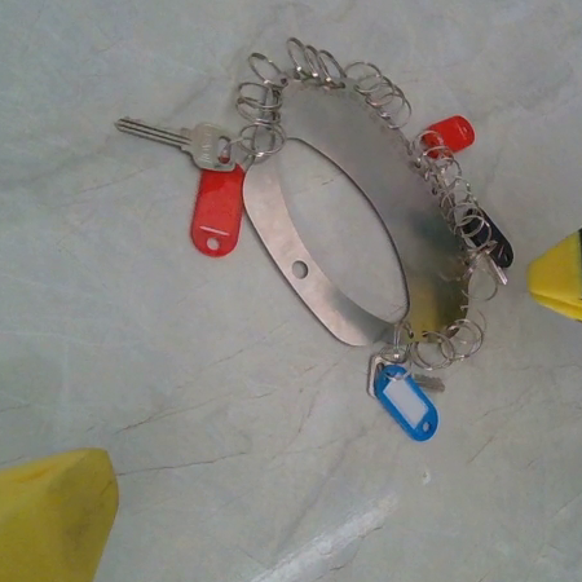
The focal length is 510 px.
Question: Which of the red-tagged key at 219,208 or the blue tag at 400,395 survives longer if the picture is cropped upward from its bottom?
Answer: the red-tagged key

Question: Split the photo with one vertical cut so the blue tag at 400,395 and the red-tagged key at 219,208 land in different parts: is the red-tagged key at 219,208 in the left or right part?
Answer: left

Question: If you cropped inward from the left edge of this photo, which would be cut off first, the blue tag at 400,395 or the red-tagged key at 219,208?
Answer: the red-tagged key

